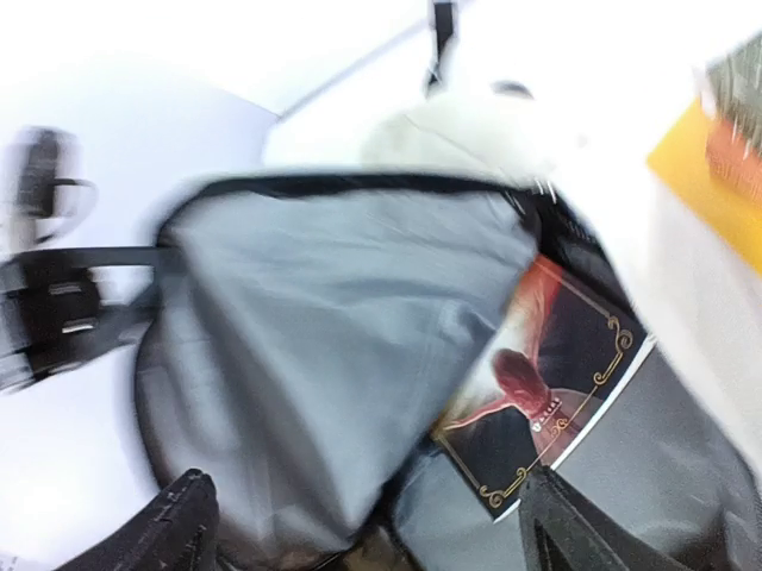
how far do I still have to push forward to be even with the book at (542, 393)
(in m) 0.119m along the approach axis.
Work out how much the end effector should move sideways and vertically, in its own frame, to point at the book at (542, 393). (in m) It's 0.104m to the right and 0.077m down.
